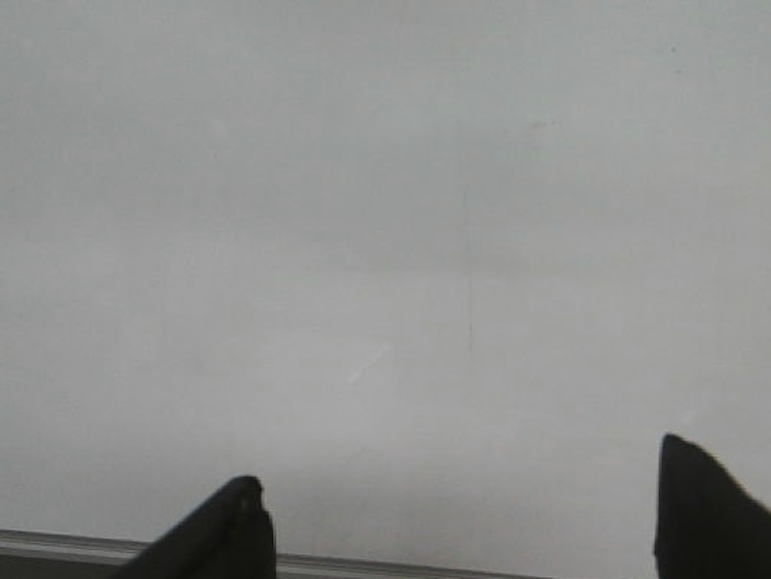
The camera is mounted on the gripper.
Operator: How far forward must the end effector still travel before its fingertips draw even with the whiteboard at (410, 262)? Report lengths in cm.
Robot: 19.8 cm ahead.
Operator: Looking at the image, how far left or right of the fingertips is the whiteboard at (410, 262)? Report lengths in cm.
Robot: Around 2.4 cm left.
